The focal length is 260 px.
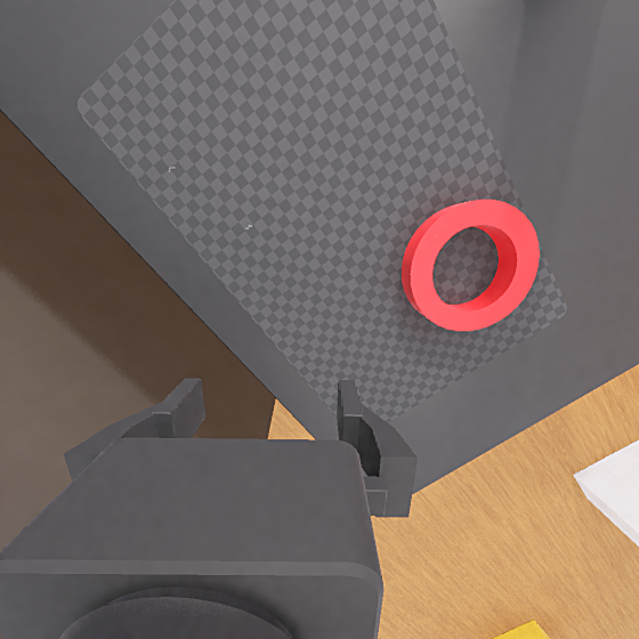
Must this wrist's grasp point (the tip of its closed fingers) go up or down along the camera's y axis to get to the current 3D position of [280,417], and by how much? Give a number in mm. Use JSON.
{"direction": "down", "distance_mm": 327}

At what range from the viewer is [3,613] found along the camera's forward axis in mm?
52

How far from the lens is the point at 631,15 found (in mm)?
205

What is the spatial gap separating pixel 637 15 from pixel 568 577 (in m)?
2.205

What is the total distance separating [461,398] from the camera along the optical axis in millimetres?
303

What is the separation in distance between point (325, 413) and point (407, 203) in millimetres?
232

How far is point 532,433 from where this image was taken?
42.36 inches

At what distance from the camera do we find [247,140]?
219 millimetres

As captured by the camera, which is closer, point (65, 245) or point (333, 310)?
point (333, 310)

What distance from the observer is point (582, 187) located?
24.1 centimetres

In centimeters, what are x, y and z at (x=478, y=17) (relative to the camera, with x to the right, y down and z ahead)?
(12.1, -23.0, 20.2)

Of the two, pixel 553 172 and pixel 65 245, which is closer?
pixel 553 172

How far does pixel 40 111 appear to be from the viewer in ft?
0.684

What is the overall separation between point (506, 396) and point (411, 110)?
1.010 feet

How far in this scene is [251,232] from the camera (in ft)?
0.789

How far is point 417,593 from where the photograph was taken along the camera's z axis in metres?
1.351

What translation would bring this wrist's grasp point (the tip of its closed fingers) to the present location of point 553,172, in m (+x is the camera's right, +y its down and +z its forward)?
(0.237, -0.175, 0.088)

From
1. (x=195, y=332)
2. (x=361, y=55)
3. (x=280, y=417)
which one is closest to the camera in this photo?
(x=361, y=55)

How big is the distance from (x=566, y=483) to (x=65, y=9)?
6.103 feet

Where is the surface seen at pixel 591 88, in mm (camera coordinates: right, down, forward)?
(225, -191, 218)

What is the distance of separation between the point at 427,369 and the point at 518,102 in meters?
0.249

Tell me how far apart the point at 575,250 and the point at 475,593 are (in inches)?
76.38

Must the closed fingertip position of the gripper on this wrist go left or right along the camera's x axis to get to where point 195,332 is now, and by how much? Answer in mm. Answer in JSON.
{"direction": "left", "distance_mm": 321}

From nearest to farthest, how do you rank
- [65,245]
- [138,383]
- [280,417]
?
[138,383], [65,245], [280,417]

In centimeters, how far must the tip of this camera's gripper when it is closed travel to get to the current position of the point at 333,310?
13.5

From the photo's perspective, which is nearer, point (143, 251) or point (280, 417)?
point (143, 251)

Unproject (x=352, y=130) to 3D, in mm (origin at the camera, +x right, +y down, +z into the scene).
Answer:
(27, -157, 220)
